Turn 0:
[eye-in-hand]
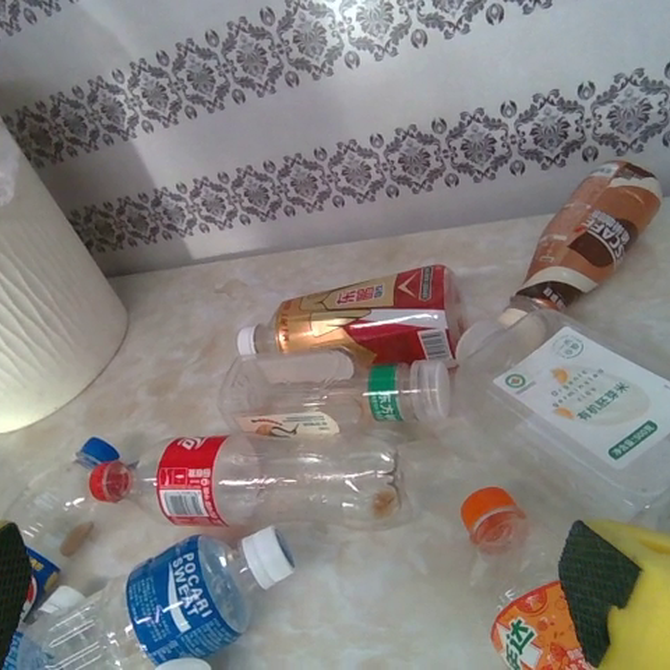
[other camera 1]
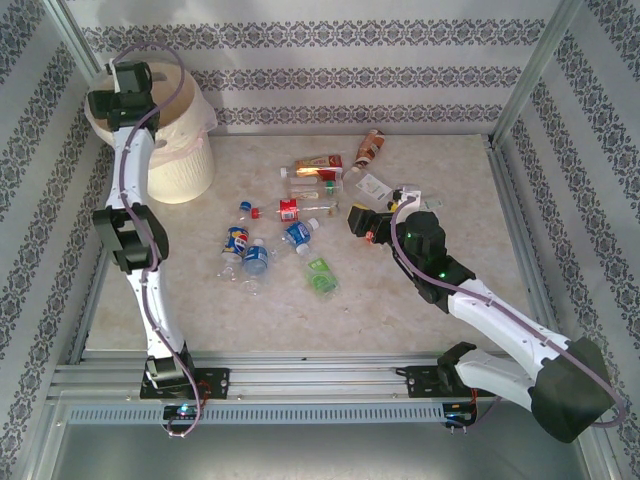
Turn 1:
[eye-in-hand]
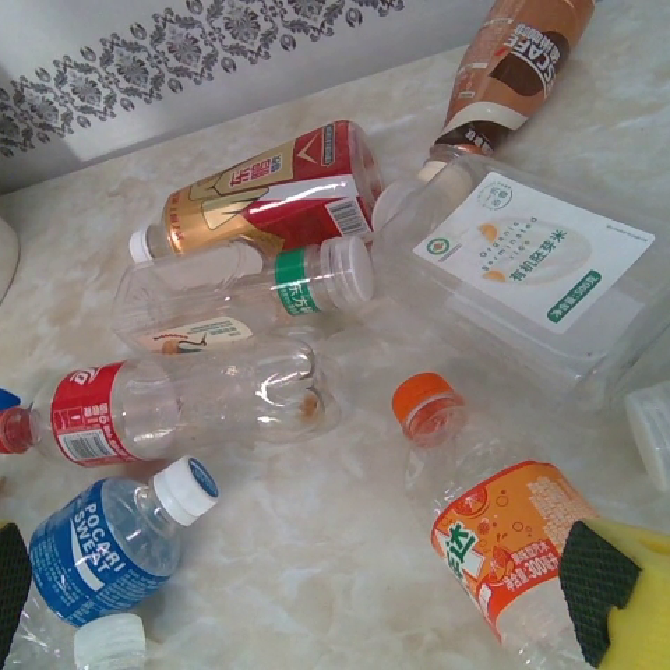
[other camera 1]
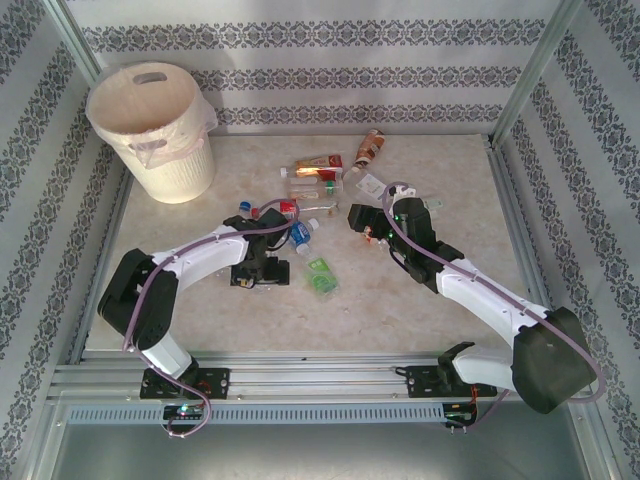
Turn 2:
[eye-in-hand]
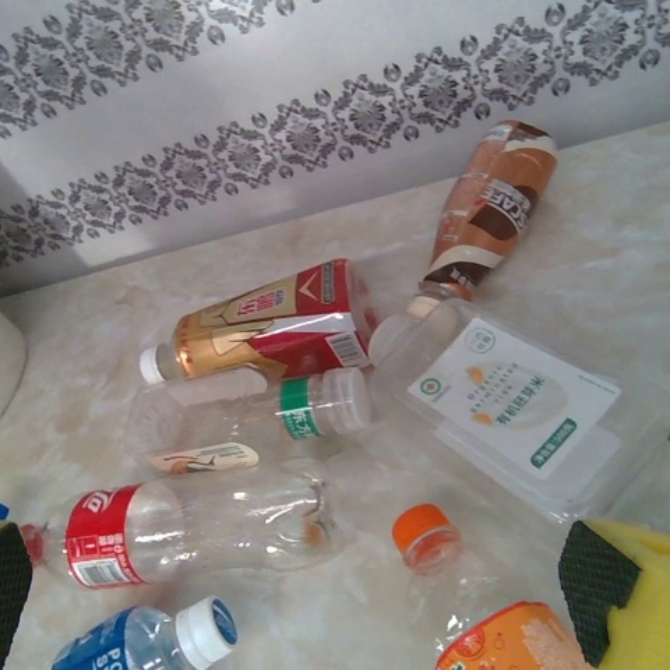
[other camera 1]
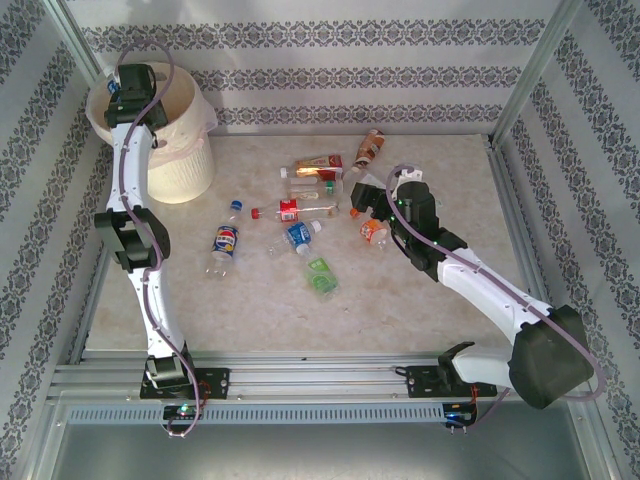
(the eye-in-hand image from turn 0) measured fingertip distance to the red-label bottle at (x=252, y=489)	25.9 cm
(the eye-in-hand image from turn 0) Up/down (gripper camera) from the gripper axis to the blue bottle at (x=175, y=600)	down
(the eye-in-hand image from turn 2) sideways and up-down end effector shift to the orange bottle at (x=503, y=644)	right: 8.3 cm, then down: 12.9 cm
